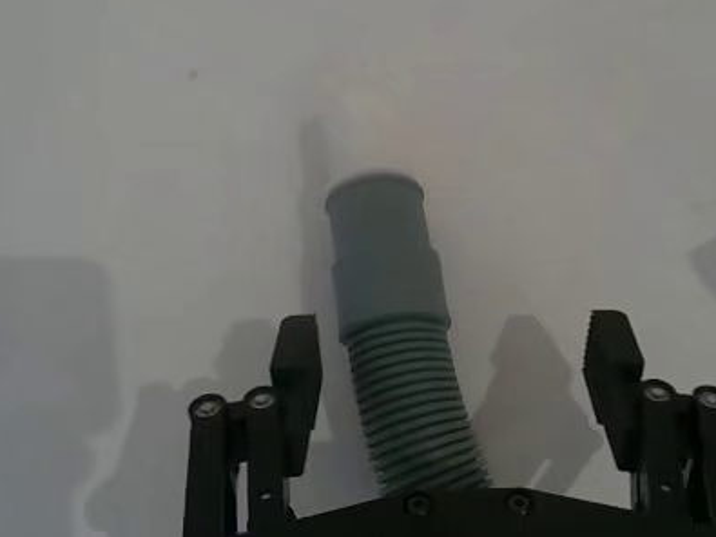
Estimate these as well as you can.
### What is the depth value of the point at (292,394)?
6.3 in

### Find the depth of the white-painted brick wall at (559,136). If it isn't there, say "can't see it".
can't see it

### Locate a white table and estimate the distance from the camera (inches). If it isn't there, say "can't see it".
(33,39), 8.5 in

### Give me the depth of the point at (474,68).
8.3 in

